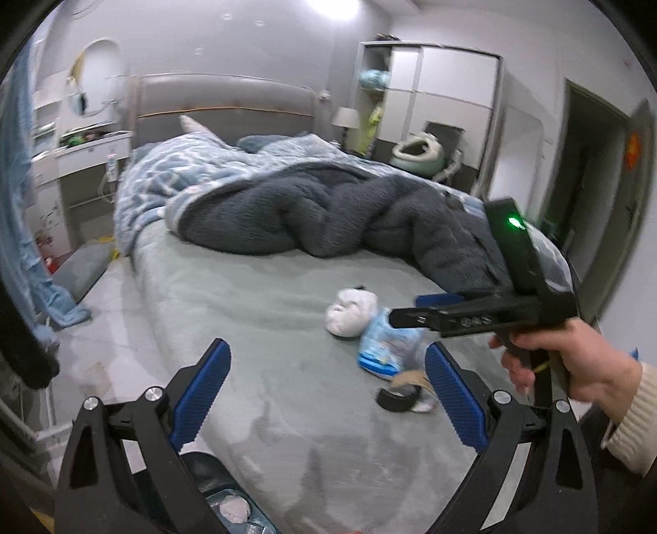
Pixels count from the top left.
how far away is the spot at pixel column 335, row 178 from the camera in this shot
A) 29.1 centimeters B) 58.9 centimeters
B
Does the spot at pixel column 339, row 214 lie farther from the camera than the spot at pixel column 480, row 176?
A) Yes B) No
B
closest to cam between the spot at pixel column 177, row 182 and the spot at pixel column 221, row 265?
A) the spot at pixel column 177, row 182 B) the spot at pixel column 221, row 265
B
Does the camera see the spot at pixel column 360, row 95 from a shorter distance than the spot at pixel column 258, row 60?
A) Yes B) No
B
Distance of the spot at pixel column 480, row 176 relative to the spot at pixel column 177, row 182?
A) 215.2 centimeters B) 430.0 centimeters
A
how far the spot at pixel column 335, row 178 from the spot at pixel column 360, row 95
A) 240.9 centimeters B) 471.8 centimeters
A
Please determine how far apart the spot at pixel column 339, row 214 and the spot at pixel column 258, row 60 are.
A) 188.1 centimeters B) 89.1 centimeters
A
